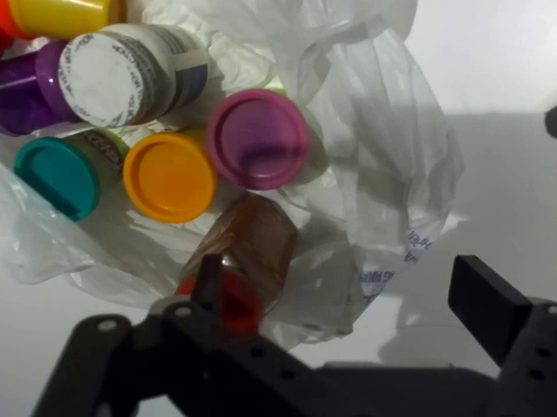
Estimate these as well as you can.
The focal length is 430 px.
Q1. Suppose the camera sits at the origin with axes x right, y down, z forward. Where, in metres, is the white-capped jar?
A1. (-0.066, -0.056, 0.181)

